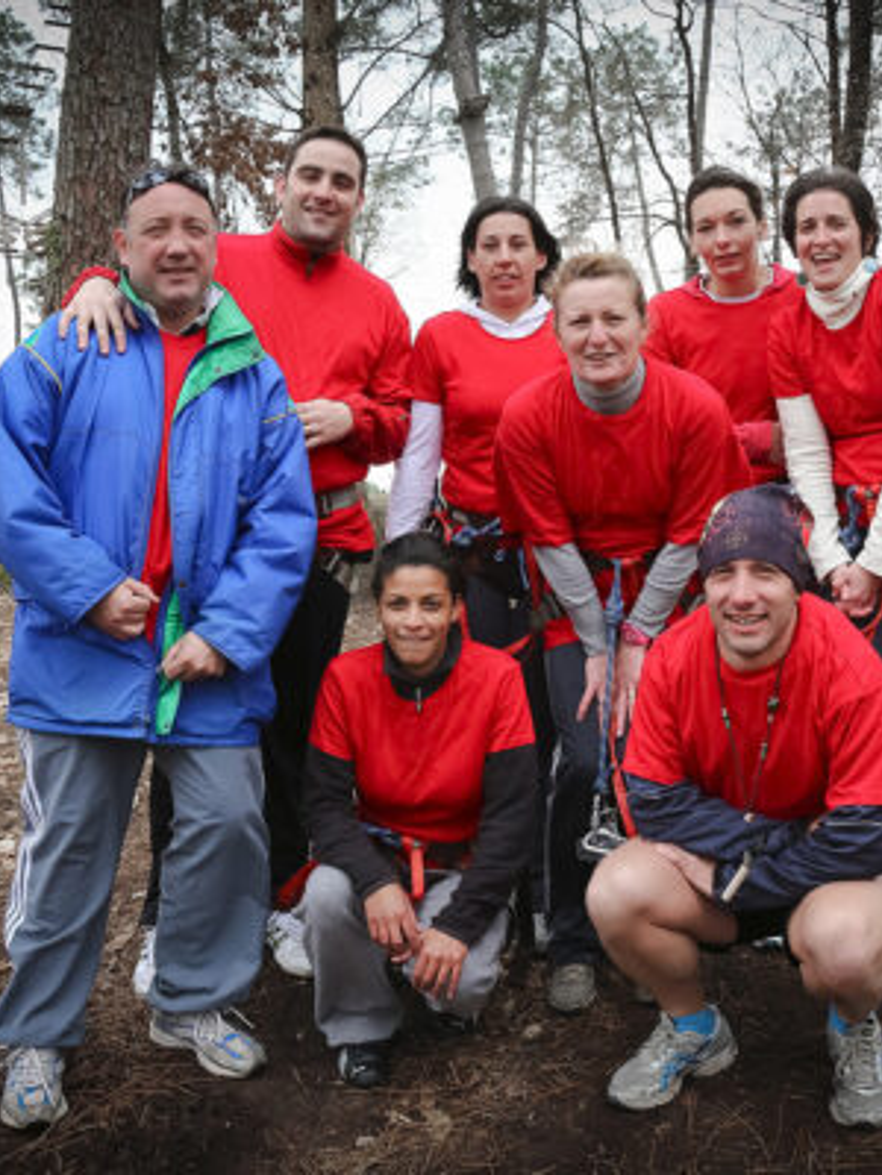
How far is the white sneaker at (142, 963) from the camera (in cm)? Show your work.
Edge pixels: (153, 927), (138, 999)
True size across the line of sight ≈ 25.7 cm
Apparent size = √((153 - 138)² + (999 - 927)²) = 74 px
Focal length ≈ 920 px
Depth = focal length · true size / apparent size = 920 · 25.7 / 74 = 319.5 cm
